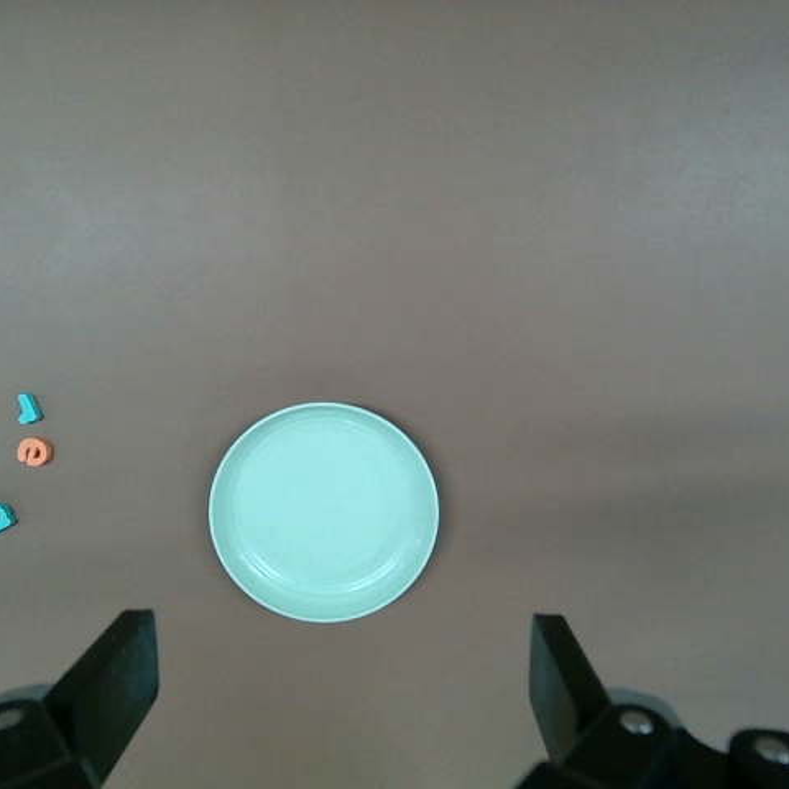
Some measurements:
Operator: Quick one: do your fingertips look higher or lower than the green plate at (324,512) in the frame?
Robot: lower
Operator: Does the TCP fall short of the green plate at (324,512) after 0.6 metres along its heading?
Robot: no
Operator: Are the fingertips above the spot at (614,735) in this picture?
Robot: yes
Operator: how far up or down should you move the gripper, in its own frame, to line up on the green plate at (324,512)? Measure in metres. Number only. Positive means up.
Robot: -0.090
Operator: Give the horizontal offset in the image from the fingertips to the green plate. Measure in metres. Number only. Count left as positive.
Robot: +0.046
